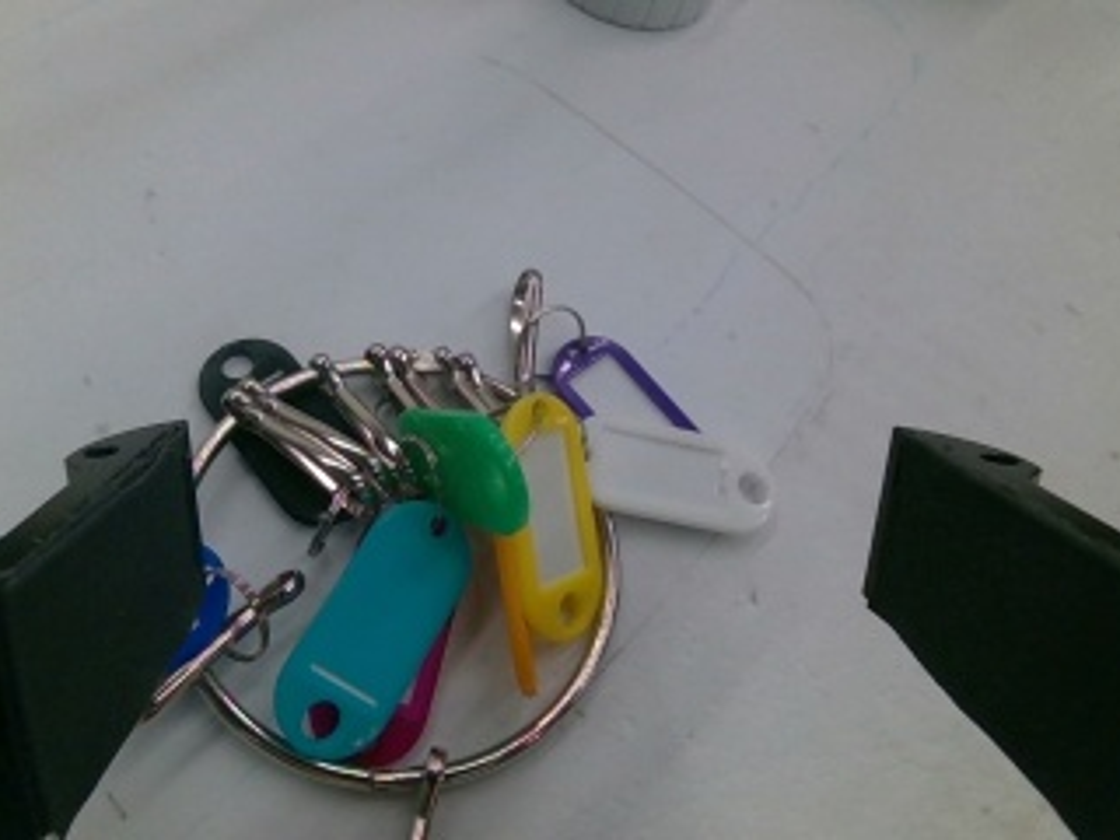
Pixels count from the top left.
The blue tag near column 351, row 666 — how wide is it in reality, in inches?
0.8
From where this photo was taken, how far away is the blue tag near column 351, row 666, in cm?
12.7
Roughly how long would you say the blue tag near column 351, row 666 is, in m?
0.046
